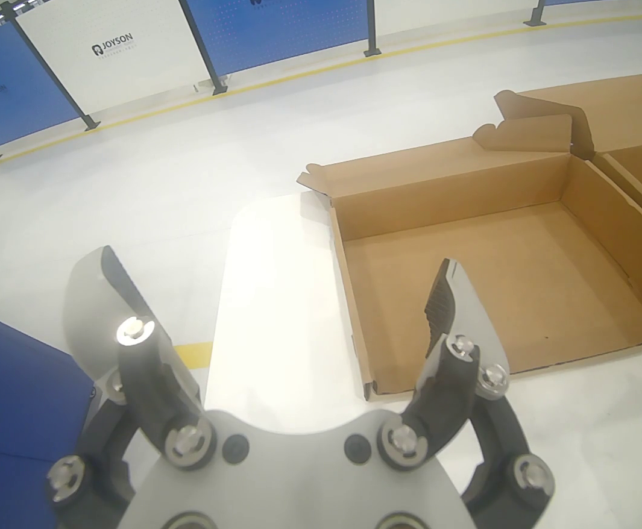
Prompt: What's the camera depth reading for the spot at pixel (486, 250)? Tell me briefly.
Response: Estimated at 37 cm.

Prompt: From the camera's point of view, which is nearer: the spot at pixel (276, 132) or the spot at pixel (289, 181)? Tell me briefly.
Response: The spot at pixel (289, 181) is nearer the lens.

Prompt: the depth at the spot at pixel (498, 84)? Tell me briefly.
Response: Roughly 191 cm.

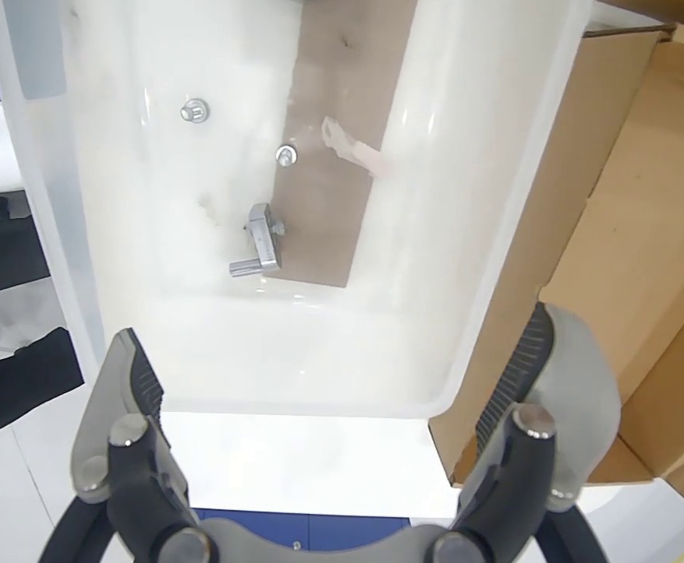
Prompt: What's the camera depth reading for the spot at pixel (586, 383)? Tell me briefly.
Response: Estimated at 9 cm.

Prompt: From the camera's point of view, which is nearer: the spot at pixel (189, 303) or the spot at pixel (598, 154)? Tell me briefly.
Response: The spot at pixel (598, 154) is nearer the lens.

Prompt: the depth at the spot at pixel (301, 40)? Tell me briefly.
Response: Roughly 20 cm.

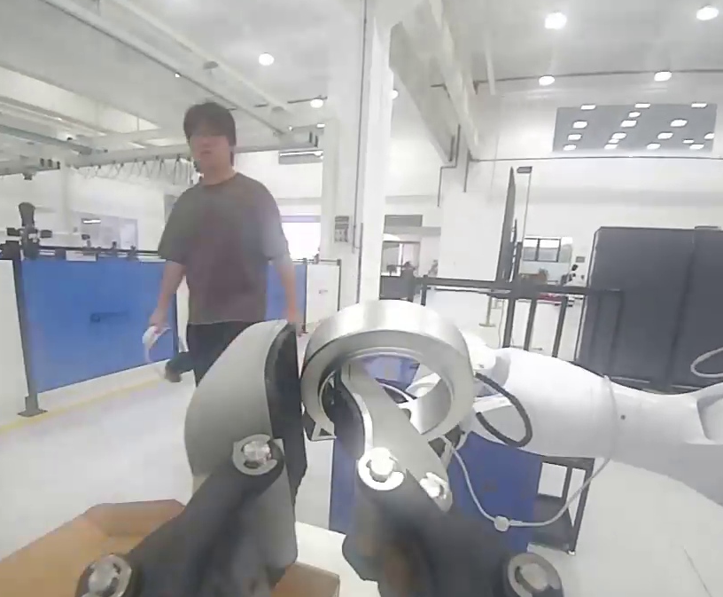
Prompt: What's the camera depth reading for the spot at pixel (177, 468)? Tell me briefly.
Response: Estimated at 215 cm.

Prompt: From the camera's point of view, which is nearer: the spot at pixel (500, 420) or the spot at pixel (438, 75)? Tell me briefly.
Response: The spot at pixel (500, 420) is nearer the lens.

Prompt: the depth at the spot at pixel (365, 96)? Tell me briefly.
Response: Roughly 470 cm.

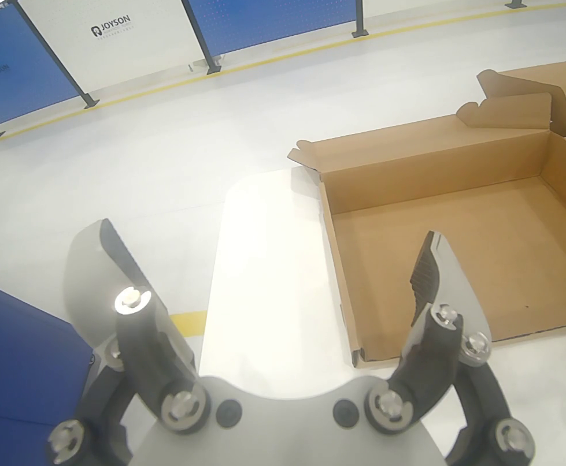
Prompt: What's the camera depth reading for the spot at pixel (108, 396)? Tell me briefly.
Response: Estimated at 8 cm.

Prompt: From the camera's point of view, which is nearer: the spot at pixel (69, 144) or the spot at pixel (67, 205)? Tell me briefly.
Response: The spot at pixel (67, 205) is nearer the lens.

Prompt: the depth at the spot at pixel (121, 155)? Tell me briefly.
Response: Roughly 219 cm.

